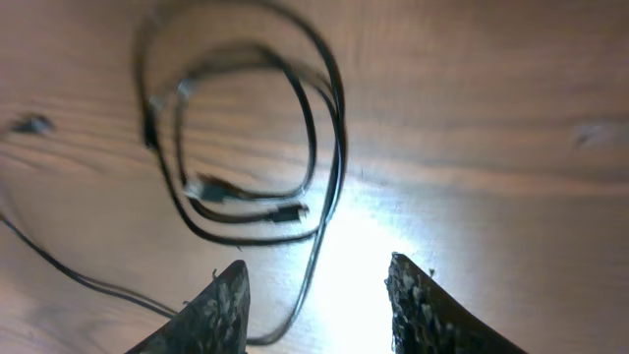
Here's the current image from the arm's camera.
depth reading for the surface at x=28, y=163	34.8 cm
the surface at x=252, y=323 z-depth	31.2 cm
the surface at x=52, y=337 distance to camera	42.9 cm
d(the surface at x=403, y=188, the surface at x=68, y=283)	41.4 cm
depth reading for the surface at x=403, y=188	23.2 cm
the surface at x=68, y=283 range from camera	38.6 cm
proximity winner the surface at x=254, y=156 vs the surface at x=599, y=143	The surface at x=599, y=143
